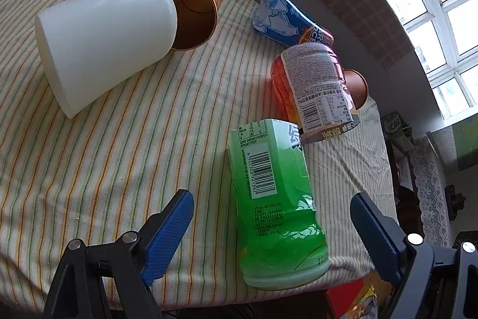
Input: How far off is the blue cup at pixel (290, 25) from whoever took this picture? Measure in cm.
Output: 26.3 cm
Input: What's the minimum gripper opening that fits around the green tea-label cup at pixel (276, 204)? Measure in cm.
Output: 4.9 cm
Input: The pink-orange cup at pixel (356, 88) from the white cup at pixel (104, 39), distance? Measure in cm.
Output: 30.6 cm
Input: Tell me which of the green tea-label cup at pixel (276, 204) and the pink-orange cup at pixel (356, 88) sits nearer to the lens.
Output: the green tea-label cup
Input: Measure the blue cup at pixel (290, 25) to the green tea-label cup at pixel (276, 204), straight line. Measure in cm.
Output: 23.3 cm
